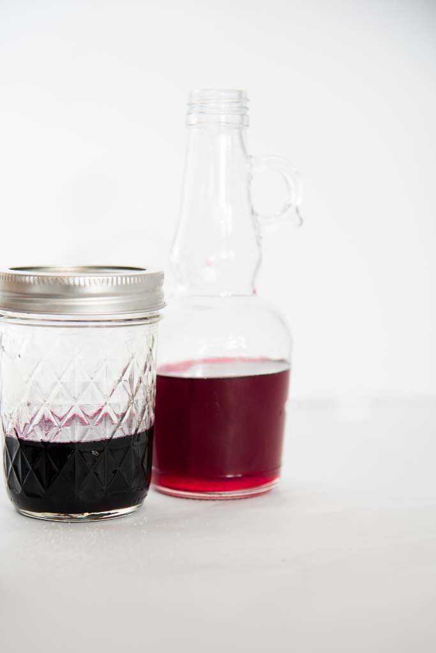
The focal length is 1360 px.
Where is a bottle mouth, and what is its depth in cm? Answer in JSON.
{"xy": [218, 106], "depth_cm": 67.0}
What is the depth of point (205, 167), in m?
0.675
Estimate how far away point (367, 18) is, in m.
0.861
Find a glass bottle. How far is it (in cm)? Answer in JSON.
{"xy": [221, 321], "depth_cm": 67.5}
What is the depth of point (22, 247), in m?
0.859
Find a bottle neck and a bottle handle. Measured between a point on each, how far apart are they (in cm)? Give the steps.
Bottle neck: pixel (216, 198), depth ~ 67.3 cm
Bottle handle: pixel (290, 187), depth ~ 69.3 cm
Offset in the image plane ~ 3.9 cm
Depth offset = 69.3 - 67.3 = 2.0 cm
Distance = sqrt(offset in the image plane**2 + depth offset**2) = sqrt(3.9**2 + 2.0**2) = 4.4 cm
